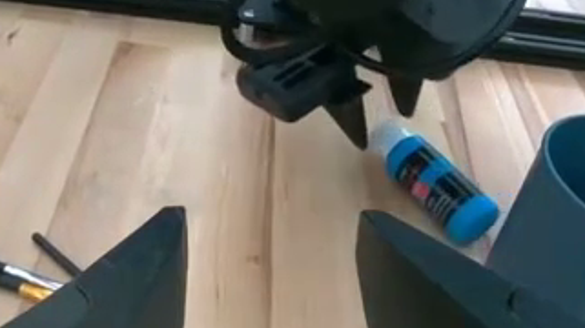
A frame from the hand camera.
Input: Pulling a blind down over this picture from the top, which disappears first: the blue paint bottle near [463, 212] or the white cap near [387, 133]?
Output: the white cap
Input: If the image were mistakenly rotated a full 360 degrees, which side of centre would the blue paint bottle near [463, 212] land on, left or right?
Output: right
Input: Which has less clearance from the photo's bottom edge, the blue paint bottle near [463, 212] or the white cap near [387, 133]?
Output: the blue paint bottle
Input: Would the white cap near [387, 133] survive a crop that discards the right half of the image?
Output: no
